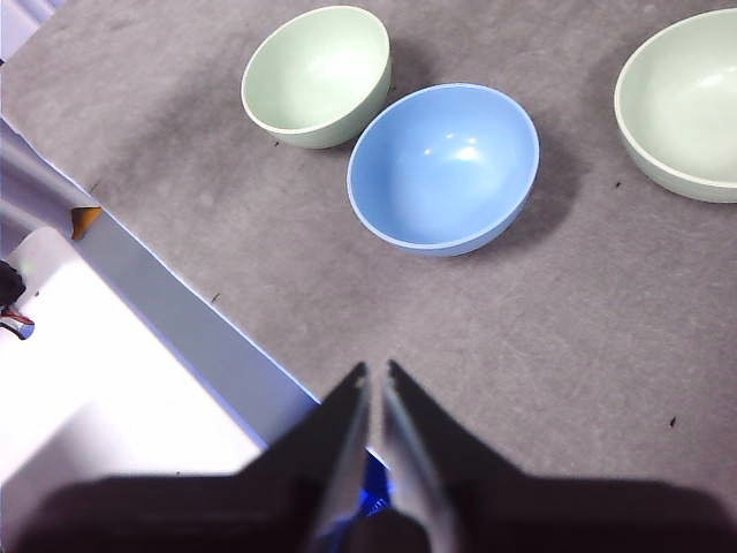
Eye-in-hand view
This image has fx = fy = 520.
Query: Are the parallel jaws to the left of the top bowl located at x=316, y=80?
[a] No
[b] Yes
Result: [a] No
Query: Across the image, toward the top bowl located at x=316, y=80, which way does the blue bowl located at x=443, y=166 need to go? Left or right?
[a] left
[b] right
Result: [a] left
Query: Toward the top bowl located at x=316, y=80 in the image: is the blue bowl located at x=443, y=166 moved up or down?
[a] up
[b] down
Result: [a] up
